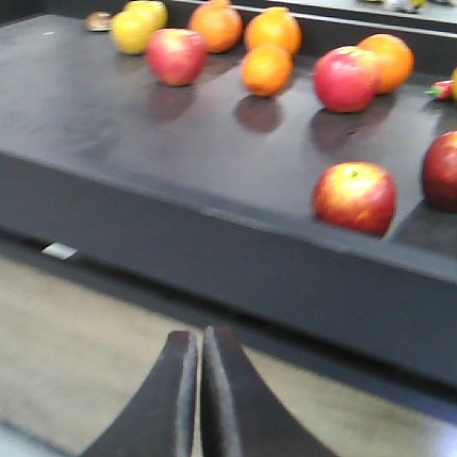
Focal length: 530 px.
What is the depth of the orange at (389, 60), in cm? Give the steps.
True size ≈ 8.5 cm
Endpoints: (378, 34), (400, 84)
Apparent size = √((400 - 378)² + (84 - 34)²) = 55 px
Distance from the camera = focal length · true size / apparent size = 530 · 8.5 / 55 = 81.9 cm
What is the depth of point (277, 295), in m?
0.459
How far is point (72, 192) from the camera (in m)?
0.511
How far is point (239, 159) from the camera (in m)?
0.676
